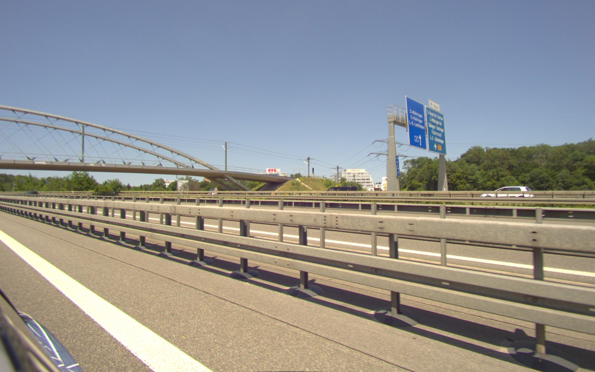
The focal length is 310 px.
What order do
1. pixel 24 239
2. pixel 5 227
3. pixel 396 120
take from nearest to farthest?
1. pixel 24 239
2. pixel 5 227
3. pixel 396 120

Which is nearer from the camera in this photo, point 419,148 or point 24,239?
point 24,239

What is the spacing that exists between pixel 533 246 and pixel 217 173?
225 feet

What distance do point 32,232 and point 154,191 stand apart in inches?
1810

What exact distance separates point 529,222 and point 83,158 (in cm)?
6306

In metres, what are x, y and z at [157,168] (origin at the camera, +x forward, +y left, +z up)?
(60.54, 26.44, 3.19)

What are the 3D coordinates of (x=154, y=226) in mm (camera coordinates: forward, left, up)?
(13465, 6023, -1740)

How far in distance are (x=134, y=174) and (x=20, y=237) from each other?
6267cm

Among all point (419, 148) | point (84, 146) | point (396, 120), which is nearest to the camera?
point (396, 120)

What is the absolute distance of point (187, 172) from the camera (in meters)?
64.3

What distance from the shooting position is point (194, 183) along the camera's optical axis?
49.8 metres

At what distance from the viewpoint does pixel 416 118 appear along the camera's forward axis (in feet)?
101

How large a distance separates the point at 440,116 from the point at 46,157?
6703 centimetres

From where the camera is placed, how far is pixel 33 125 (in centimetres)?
5663

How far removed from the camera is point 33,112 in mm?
49089

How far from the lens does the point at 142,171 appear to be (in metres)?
59.5

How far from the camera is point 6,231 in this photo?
11541mm

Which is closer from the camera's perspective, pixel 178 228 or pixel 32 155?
pixel 178 228

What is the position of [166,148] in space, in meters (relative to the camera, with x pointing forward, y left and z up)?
(62.12, 25.38, 7.16)

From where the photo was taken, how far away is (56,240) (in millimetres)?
9288

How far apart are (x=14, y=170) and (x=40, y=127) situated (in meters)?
8.98

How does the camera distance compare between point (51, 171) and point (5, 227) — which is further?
point (51, 171)

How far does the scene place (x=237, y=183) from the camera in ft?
240
